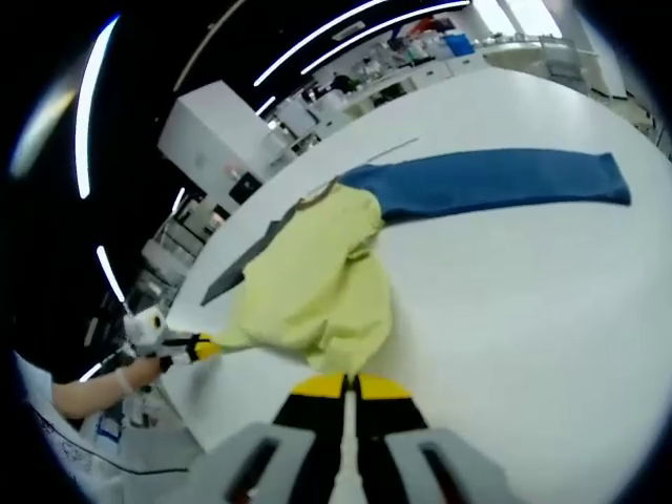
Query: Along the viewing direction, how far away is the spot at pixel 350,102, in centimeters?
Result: 194.7 cm
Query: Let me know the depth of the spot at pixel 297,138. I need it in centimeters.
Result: 215.9 cm
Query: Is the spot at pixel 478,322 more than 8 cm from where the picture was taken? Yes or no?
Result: yes
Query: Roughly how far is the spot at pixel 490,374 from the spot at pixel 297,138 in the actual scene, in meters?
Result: 2.680 m
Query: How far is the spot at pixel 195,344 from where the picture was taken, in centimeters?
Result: 30.3 cm
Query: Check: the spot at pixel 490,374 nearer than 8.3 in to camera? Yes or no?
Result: yes
